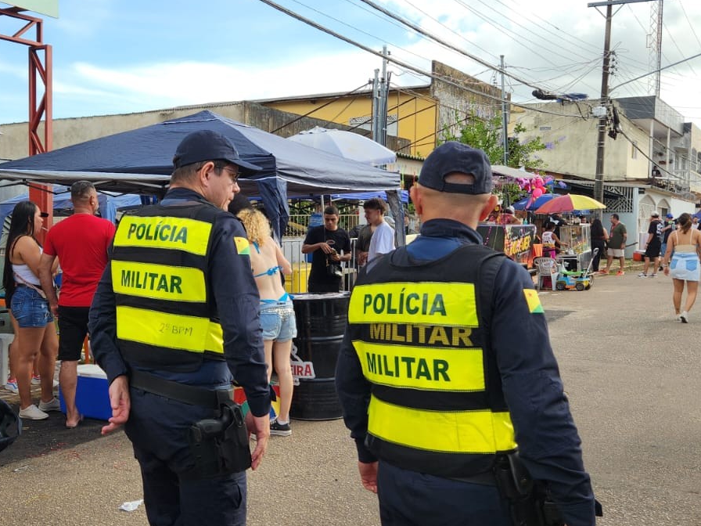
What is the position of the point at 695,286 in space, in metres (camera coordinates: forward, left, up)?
(13.35, -5.58, -0.38)

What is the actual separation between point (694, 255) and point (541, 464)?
11795 millimetres

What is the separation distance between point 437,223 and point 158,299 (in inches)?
45.2

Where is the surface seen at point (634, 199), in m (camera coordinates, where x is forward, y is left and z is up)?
(37.96, -13.16, 2.95)

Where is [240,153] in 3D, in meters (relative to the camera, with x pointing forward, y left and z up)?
(6.86, 1.00, 0.99)

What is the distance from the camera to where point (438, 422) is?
216cm

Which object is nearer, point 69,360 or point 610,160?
point 69,360

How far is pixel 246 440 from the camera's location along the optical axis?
273cm

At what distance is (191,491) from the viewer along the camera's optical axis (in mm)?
2668

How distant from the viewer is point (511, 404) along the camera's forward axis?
2081 millimetres

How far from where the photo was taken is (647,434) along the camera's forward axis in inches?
252

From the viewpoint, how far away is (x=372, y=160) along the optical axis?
1160cm

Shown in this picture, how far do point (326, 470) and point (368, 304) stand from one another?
3.16 meters

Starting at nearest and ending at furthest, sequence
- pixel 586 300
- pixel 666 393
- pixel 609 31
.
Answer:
1. pixel 666 393
2. pixel 586 300
3. pixel 609 31

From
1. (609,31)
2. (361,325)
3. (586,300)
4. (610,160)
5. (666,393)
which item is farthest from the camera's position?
(610,160)

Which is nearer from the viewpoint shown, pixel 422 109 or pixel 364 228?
pixel 364 228

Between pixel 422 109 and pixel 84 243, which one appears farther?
pixel 422 109

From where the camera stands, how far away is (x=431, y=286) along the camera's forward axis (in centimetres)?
221

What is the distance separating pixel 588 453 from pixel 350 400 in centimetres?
383

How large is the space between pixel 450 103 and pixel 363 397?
29.9m

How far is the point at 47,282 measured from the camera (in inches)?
241

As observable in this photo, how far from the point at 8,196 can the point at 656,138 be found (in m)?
45.9

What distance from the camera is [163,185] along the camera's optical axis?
7441mm
